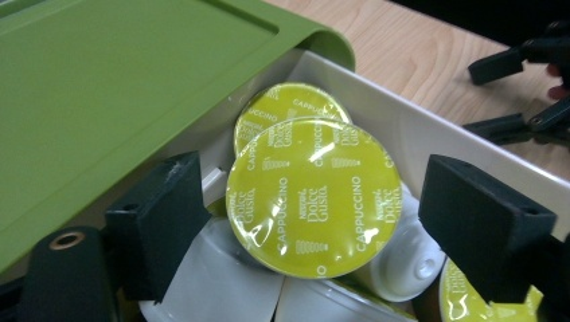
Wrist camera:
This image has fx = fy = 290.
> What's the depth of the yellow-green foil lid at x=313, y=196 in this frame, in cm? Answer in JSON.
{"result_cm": 8.7}
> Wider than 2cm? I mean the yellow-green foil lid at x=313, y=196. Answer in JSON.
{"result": true}
